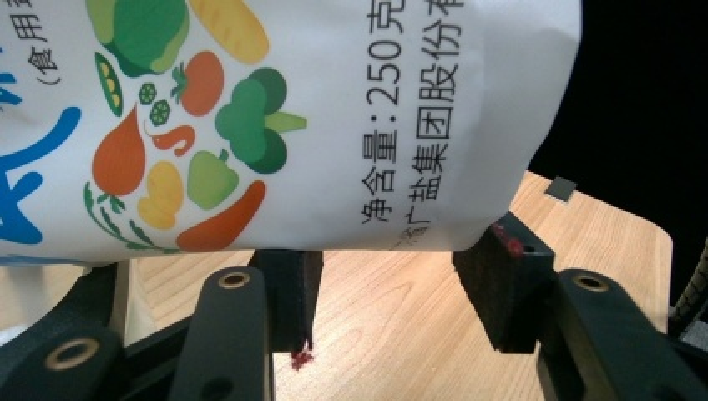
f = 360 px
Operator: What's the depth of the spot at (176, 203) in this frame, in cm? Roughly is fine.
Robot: 6 cm
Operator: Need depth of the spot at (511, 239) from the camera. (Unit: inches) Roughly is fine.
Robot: 3 in
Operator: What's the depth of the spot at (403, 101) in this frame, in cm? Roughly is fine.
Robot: 6 cm
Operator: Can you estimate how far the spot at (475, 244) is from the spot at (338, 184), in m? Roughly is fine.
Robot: 0.04 m
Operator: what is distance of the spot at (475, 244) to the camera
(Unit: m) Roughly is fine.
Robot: 0.09 m
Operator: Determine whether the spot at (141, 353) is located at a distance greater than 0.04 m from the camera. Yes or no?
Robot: Yes
